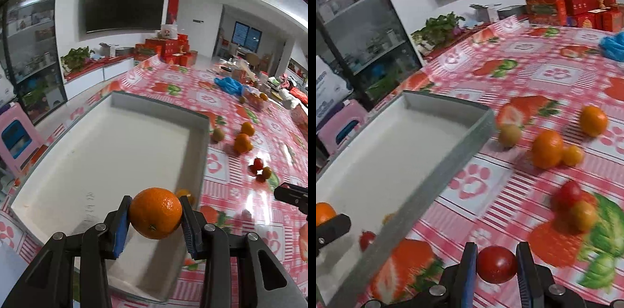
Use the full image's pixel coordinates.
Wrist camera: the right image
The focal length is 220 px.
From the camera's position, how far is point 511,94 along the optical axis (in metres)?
0.32

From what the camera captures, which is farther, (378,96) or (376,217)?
(378,96)

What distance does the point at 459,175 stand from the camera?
0.789 ft

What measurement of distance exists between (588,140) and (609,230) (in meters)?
0.11

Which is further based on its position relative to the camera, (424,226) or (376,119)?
(376,119)

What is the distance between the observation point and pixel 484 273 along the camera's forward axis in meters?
0.10

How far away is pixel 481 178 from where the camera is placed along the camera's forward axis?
22.5 cm

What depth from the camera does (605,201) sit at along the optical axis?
16.1 cm

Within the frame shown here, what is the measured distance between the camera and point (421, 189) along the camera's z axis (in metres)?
0.20

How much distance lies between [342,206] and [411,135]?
0.15 meters

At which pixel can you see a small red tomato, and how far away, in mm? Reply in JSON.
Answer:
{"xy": [497, 264], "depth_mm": 98}

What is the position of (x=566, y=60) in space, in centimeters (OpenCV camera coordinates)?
(17.7, -19.1, 36.2)

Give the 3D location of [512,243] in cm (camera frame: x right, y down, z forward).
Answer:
(3.5, 7.4, 16.7)

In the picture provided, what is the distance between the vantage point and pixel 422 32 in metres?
1.54

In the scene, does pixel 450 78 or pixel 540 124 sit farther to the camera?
pixel 450 78

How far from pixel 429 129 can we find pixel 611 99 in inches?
10.42

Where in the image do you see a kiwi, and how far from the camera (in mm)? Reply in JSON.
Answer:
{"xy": [510, 135], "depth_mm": 230}

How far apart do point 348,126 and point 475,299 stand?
44.33 inches

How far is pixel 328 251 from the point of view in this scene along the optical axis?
8.91 inches
